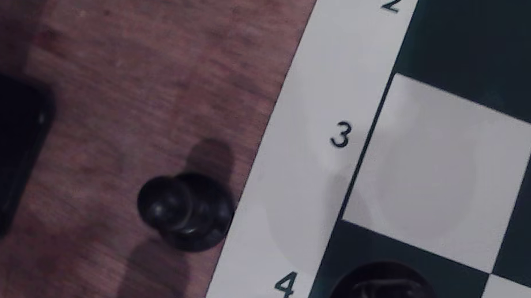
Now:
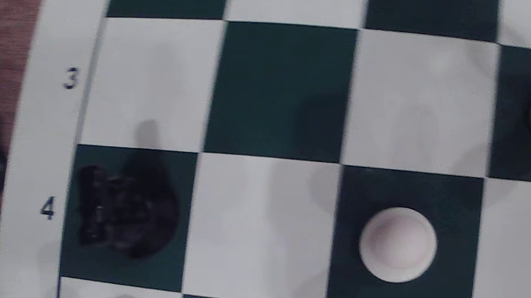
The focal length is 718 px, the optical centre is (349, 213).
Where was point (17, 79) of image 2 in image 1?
[261, 108]
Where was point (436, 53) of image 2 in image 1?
out of view
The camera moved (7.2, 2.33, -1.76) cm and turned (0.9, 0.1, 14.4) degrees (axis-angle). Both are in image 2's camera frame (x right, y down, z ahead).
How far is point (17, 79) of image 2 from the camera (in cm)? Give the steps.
Match in image 1: (261, 108)
Lens distortion: too large to triangulate
Depth ≈ 18.8 cm
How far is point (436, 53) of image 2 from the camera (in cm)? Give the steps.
Match in image 1: out of view, so can't triangulate
Depth ≈ 18.2 cm
